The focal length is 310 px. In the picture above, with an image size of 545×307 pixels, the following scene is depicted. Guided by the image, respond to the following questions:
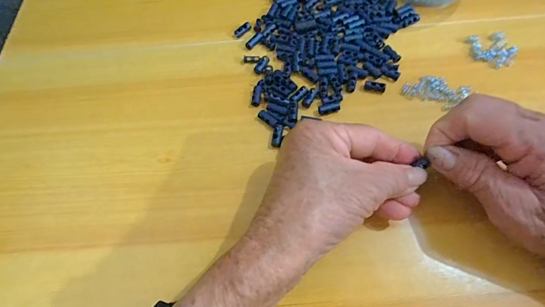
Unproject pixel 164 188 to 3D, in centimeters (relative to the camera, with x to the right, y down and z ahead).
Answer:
(-8.7, 2.8, 24.9)

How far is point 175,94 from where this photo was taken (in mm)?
290

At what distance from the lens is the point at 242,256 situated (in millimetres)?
166

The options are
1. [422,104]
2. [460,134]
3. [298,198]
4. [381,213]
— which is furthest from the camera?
[422,104]

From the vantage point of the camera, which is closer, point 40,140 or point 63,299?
point 63,299

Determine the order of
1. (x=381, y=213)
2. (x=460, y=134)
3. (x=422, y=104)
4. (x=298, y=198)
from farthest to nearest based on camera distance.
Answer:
(x=422, y=104) > (x=381, y=213) > (x=460, y=134) > (x=298, y=198)

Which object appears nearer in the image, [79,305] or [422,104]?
[79,305]

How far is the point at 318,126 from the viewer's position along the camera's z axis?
190 mm

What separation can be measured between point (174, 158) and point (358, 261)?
166 mm

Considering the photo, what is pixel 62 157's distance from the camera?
265 mm

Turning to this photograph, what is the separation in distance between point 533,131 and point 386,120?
0.360 feet

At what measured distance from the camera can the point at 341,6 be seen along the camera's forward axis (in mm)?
321

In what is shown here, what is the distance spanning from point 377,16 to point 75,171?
31.5 centimetres

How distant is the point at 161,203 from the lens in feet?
0.796

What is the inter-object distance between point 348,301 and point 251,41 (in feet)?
0.791

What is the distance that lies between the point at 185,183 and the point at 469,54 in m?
0.288

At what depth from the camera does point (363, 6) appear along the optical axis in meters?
0.319

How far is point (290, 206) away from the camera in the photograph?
6.67 inches

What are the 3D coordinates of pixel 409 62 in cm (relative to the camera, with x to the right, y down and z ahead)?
(13.0, -8.6, 29.4)

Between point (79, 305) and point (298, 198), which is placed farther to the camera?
point (79, 305)

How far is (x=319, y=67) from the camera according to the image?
0.945 ft

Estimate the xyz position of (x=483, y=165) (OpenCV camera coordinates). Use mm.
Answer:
(130, 8, 191)

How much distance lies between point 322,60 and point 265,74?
0.183ft
